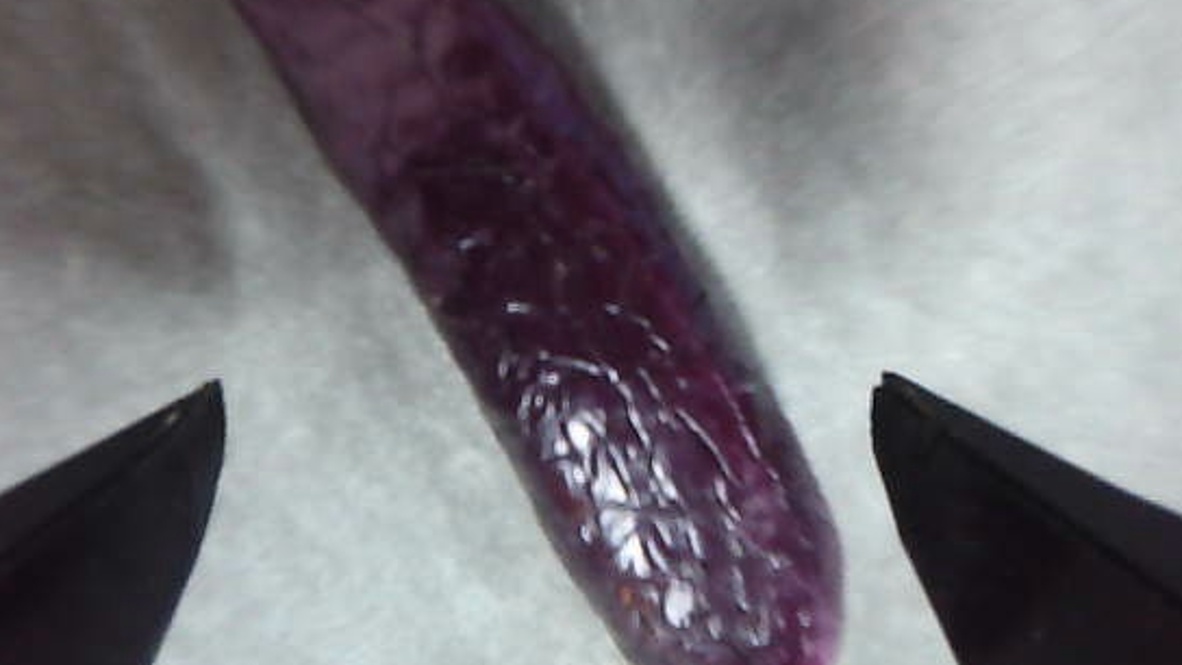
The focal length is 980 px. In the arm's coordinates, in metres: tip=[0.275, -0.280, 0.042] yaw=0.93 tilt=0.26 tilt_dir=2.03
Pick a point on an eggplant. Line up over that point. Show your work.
Eggplant: at (537, 322)
Going straight down, the gripper lands at: (552, 411)
Error right in the picture ≈ -0.002 m
Error up in the picture ≈ 0.013 m
Picture right, in the arm's axes = (cos(yaw), sin(yaw)) = (cos(0.93), sin(0.93)) = (0.598, 0.802)
Picture up, in the arm's axes = (-sin(yaw), cos(yaw)) = (-0.802, 0.598)
Move = error right × picture right + error up × picture up = -0.002 × (0.598, 0.802) + 0.013 × (-0.802, 0.598) = (-0.012, 0.006) m
Goal = tip + move = (0.275, -0.280) + (-0.012, 0.006) = (0.263, -0.274) m
Length of the move = √((-0.012)² + 0.006²) = 0.013 m
Already lined up (within 0.02 m)? 0.013 < 0.02, so yes
